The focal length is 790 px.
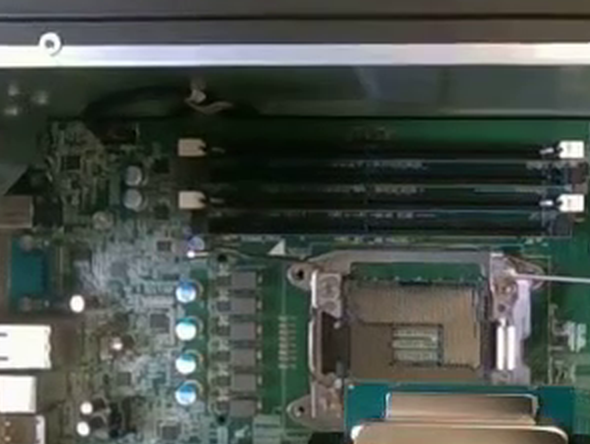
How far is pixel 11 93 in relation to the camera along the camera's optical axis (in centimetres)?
26.3

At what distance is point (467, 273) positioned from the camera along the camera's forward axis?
309 mm

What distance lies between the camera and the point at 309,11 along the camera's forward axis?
0.17 metres

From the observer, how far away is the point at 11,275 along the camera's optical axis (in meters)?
0.32

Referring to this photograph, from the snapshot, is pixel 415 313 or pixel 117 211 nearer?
pixel 415 313

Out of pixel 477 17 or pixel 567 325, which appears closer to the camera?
pixel 477 17

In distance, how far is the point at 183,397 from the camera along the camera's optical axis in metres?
0.32

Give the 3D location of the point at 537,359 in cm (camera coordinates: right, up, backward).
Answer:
(9.7, -5.5, -30.7)

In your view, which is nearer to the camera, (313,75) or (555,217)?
(313,75)

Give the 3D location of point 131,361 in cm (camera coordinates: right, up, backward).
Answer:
(-6.7, -5.8, -33.5)

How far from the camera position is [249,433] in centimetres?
32.5

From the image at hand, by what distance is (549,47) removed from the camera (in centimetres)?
16.2

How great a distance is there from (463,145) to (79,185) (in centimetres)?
15.9

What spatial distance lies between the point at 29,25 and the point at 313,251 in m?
0.17

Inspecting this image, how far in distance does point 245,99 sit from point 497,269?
12.0 centimetres

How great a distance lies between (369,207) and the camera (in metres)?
0.32

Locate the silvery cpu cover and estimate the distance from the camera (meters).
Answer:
(509, 325), 0.303 meters

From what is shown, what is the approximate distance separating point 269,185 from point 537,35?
0.572 ft
